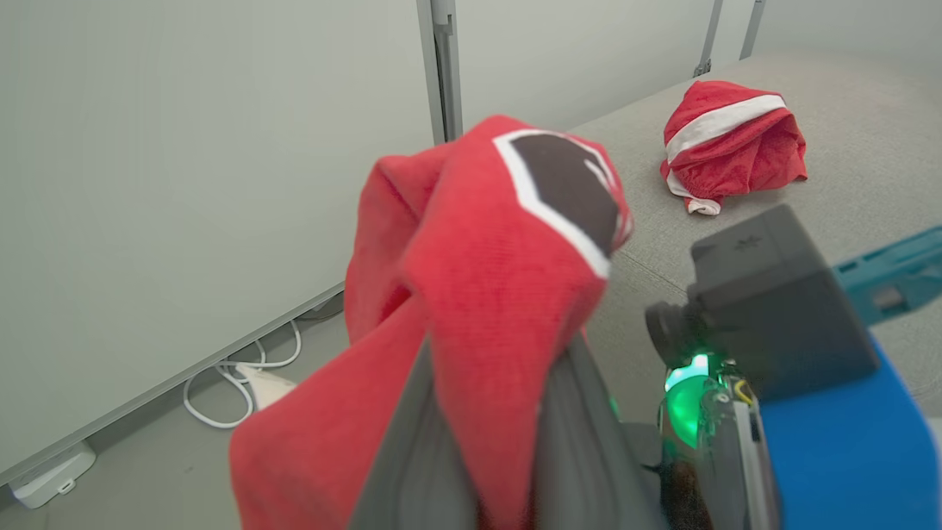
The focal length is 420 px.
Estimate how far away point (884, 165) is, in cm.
53.8
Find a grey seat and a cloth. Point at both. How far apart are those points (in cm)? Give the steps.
Grey seat: at (907, 136), depth ≈ 61.5 cm
Cloth: at (734, 143), depth ≈ 43.1 cm
Offset in the image plane ≈ 37.2 cm
Depth offset = 61.5 - 43.1 = 18.4 cm
Distance = √(offset in the image plane² + depth offset²) = √(37.2² + 18.4²) = 41.5 cm
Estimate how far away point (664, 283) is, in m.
0.42
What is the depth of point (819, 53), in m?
0.99
